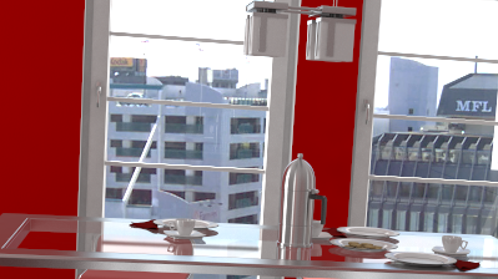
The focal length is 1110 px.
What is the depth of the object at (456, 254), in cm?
348.2
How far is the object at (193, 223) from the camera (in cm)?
366.2
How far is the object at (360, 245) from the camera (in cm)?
347.6
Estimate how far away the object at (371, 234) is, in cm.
377.2
